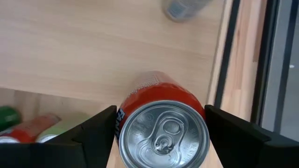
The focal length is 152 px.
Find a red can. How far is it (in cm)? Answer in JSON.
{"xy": [160, 126], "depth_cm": 9.5}
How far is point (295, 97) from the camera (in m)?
0.408
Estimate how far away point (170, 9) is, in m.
0.202
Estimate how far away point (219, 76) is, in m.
0.205
